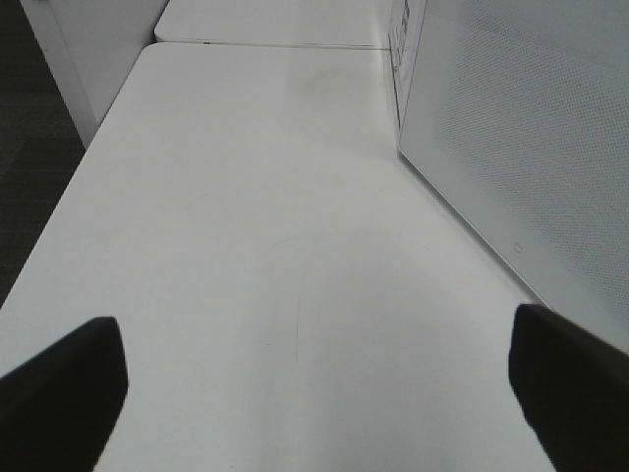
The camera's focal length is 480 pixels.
(1) What's farther from the viewpoint: the spot at pixel (x=149, y=308) or the spot at pixel (x=162, y=434)? Answer in a sentence.
Solution: Seen from the camera, of the spot at pixel (x=149, y=308) and the spot at pixel (x=162, y=434) the further one is the spot at pixel (x=149, y=308).
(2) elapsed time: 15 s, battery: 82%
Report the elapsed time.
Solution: 15 s
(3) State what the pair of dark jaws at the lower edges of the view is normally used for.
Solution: They are normally used for gripping and holding objects.
(4) Could you tell me how far apart the spot at pixel (x=174, y=20) and the bare white worktop @ (x=257, y=217) really are? Answer in a sentence.
Solution: A string stretched from the spot at pixel (x=174, y=20) to the bare white worktop @ (x=257, y=217) would measure 436 millimetres.
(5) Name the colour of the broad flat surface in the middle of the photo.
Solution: It is white, or a very pale grey.
(6) Camera-to-spot at pixel (x=174, y=20) range? Answer in a sentence.
Solution: The distance from the camera to the spot at pixel (x=174, y=20) comes out to 749 millimetres.
(7) Compute the depth of the bare white worktop @ (x=257, y=217) in camera coordinates. Answer in a sentence.
Solution: Along the camera's viewing axis, the bare white worktop @ (x=257, y=217) is 476 millimetres out.
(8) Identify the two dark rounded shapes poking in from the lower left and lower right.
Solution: The gripper's fingers
